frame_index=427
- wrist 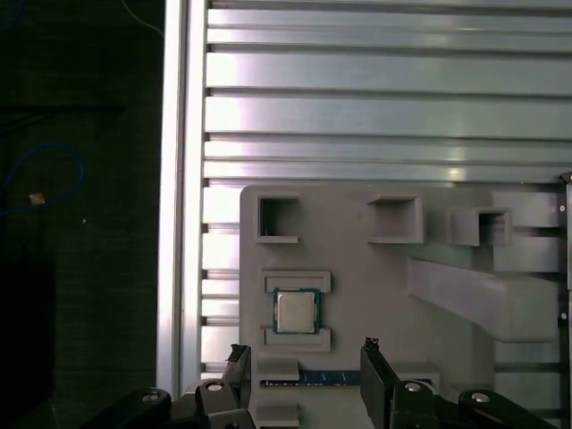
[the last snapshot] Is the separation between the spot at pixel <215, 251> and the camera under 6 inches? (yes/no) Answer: no
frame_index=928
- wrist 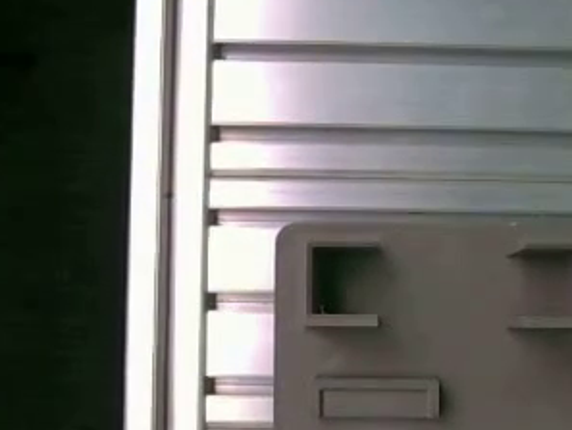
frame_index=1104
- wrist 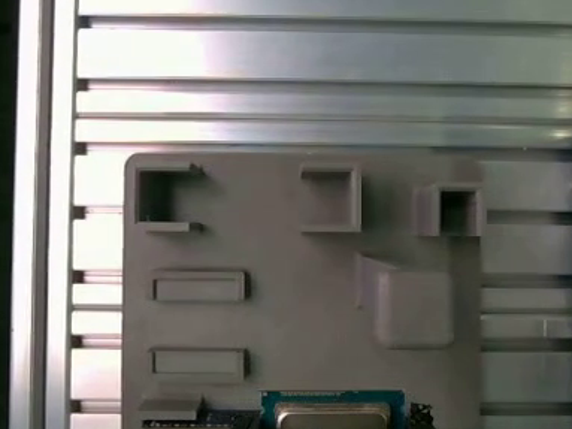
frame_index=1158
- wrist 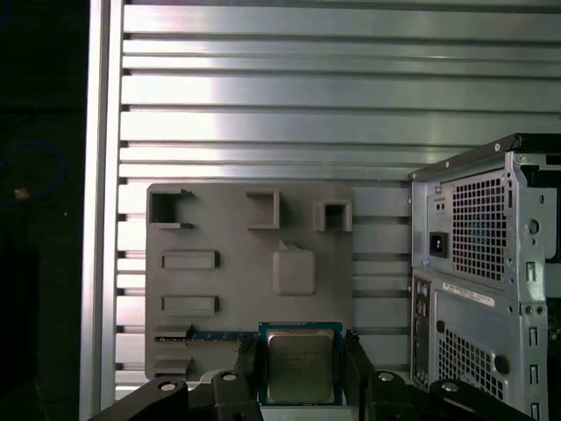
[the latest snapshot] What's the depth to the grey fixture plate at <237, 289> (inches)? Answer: ~14.4 inches
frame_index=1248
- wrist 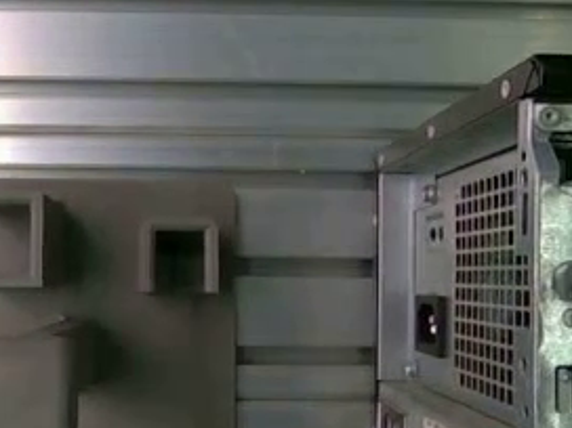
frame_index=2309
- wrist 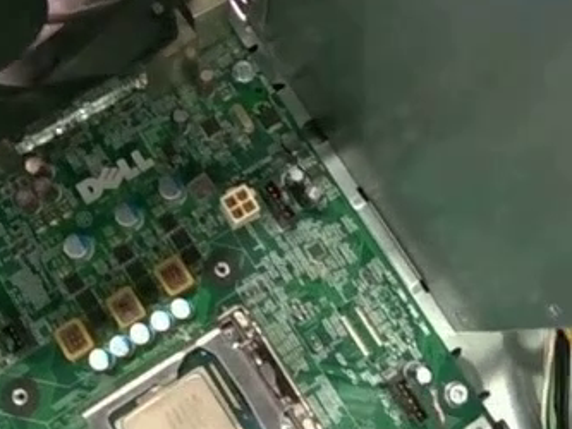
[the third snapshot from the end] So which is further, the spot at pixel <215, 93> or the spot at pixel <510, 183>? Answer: the spot at pixel <215, 93>
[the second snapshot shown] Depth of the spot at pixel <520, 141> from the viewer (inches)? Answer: ~14.2 inches
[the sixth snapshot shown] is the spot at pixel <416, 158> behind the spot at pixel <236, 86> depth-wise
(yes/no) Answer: no
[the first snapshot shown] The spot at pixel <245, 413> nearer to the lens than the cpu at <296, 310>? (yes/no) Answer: yes
